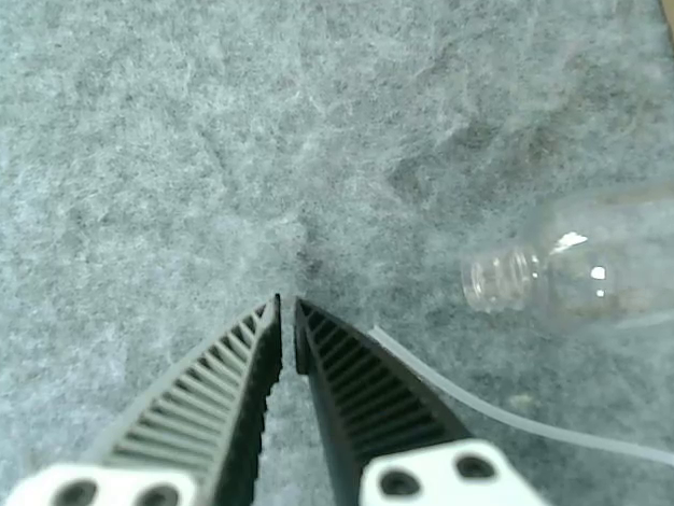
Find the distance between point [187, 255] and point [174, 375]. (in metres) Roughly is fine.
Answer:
Looks like 0.07 metres.
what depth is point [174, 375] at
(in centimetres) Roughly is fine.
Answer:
Somewhere near 10 centimetres.
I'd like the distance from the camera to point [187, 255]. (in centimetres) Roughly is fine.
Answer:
Depth: 16 centimetres.
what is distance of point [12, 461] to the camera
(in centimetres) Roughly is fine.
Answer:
Maybe 16 centimetres.
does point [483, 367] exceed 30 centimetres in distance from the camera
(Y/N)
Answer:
N
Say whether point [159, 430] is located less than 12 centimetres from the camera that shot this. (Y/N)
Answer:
Y
